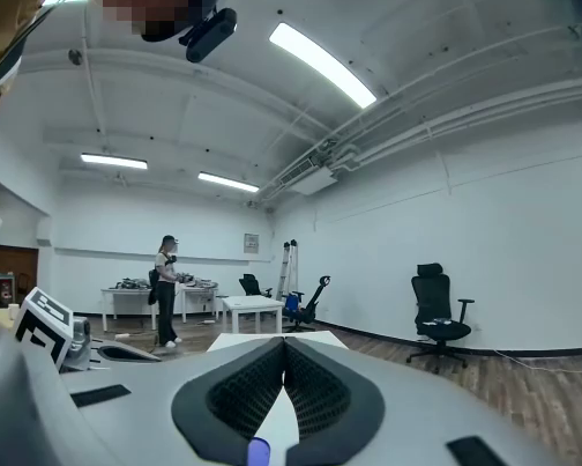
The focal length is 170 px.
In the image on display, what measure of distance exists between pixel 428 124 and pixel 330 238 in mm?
2515

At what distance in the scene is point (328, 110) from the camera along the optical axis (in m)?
2.472

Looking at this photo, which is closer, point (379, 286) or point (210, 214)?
point (379, 286)

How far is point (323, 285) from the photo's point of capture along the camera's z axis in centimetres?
272.6

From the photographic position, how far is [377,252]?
2667mm

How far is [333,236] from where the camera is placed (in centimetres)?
344.7

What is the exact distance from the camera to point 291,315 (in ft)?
8.664

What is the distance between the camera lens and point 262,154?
3.158 meters

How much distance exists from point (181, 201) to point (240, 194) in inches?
58.93

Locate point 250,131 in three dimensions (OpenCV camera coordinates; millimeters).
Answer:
(-690, -1761, 2765)

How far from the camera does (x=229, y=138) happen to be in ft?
9.332

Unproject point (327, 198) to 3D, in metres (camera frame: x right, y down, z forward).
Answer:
(0.785, -0.754, 3.725)

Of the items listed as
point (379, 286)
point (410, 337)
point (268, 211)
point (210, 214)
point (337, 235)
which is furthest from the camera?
point (268, 211)

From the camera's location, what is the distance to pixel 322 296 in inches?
133.88

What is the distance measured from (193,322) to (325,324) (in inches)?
109.65

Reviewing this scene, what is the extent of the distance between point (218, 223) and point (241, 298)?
2705mm

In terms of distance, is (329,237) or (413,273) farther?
(329,237)

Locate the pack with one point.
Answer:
(258, 463)

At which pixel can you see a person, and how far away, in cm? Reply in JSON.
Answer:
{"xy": [161, 289], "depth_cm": 199.5}
